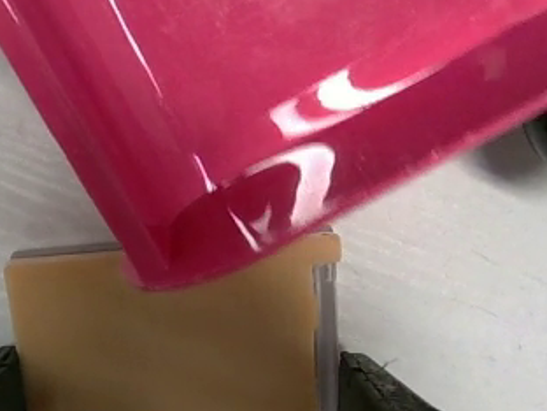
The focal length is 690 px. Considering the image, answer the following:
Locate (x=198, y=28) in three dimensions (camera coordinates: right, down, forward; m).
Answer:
(-0.014, -0.033, 0.135)

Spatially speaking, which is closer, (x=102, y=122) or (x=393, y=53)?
(x=102, y=122)

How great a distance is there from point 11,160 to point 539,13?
0.354ft

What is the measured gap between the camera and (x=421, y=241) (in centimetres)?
15.1

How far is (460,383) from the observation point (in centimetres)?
15.8

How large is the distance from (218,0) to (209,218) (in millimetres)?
41

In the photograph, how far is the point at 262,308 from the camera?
0.451 ft

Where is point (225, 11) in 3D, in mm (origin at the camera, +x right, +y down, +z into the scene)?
(-9, -36, 135)

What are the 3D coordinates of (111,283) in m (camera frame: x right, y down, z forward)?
(-0.032, 0.015, 0.132)

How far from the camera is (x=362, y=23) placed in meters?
0.140

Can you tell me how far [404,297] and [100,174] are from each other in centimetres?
7.7

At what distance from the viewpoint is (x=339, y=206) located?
4.20 inches

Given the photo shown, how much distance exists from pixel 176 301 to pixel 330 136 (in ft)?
0.144

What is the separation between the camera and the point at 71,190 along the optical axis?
0.455 feet

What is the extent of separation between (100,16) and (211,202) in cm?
4.0

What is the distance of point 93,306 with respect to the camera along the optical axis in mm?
132

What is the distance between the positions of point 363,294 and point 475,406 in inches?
1.55

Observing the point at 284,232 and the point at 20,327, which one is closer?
the point at 284,232

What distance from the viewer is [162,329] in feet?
0.442

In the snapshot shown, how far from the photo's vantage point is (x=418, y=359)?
0.156 m
